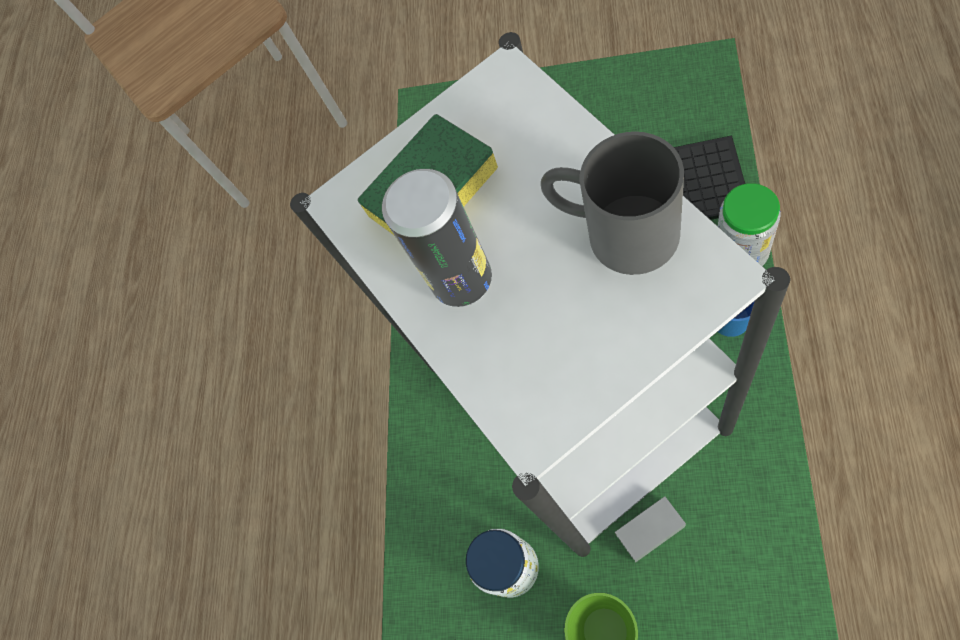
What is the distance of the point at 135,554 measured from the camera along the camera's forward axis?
1.989m

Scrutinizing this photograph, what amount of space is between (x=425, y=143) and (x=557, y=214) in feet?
0.429

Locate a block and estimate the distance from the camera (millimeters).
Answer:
(650, 529), 979 millimeters

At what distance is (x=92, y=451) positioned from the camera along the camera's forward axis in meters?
2.125

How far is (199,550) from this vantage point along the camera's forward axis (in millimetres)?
1957

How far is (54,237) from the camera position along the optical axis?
95.80 inches

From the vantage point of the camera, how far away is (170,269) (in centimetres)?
229.5

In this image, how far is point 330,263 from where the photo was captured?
7.175ft

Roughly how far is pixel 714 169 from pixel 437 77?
137.6 centimetres

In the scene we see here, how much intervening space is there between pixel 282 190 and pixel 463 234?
1.881 meters

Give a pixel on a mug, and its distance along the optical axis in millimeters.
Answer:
[627, 190], 635 millimeters

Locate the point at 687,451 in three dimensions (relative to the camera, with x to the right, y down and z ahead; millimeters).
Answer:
(275, 174, 1030)

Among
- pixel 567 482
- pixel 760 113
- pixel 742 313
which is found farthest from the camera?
pixel 760 113

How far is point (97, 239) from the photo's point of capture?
2.394m

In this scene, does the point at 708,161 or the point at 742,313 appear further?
the point at 708,161

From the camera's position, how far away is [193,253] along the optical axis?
7.542 ft

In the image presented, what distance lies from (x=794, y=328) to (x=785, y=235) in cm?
24.8

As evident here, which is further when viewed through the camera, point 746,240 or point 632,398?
point 746,240

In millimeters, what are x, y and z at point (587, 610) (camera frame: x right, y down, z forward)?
(133, 360, 966)
